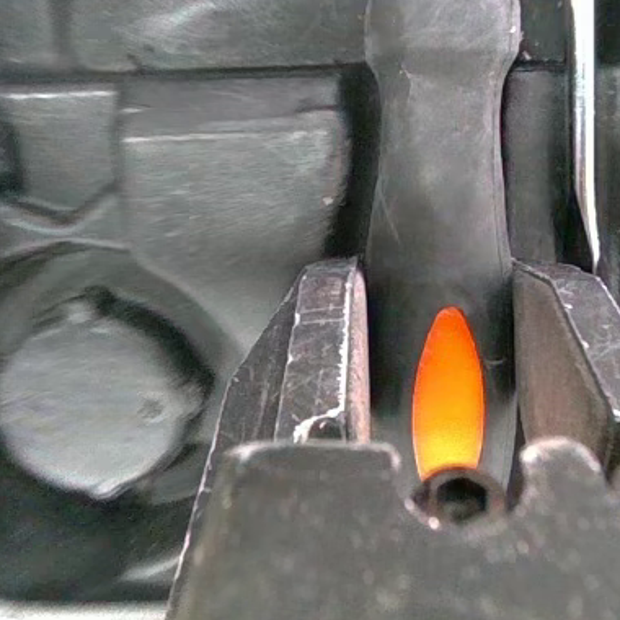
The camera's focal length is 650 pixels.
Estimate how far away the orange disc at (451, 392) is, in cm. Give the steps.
Real size ~ 1.0 cm
Edges: (415, 392), (483, 392)
Size in pixels = 483 - 415 = 68 px
Depth = focal length * real size / size in pixels = 650 * 1.0 / 68 = 9.6 cm
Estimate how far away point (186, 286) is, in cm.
9.9
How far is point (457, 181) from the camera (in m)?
0.09
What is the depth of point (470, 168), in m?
0.09
